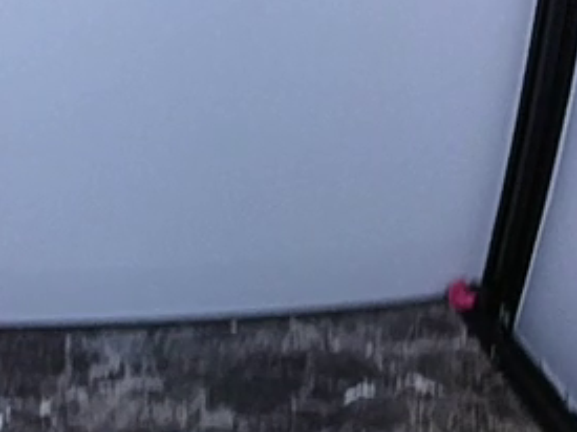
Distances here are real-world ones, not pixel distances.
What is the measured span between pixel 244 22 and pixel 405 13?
112 millimetres

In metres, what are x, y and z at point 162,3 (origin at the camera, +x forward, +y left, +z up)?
(0.435, 0.081, 0.133)

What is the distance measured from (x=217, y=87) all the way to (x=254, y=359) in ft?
0.59

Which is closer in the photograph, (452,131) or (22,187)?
(22,187)

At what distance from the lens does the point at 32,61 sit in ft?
1.43

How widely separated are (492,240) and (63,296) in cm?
33.2

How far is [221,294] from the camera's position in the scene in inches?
21.05

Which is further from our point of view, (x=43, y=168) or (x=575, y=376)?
(x=575, y=376)

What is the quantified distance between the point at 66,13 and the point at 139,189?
13.7 cm

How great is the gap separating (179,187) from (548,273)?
1.002 ft

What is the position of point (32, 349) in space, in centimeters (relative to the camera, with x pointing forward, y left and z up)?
(42.0, 15.6, -8.4)

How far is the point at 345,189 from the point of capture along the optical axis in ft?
1.77

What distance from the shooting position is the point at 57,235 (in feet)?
1.67

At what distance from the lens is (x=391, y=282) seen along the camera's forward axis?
0.58 m

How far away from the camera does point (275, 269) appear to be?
55.4cm

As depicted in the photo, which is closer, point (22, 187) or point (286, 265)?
point (22, 187)

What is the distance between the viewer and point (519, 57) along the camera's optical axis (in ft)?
1.69

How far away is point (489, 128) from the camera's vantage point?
54.1cm

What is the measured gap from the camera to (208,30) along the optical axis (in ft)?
1.48

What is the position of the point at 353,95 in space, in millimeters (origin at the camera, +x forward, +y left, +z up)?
(500, -46, 85)

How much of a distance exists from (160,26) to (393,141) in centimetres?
19.2
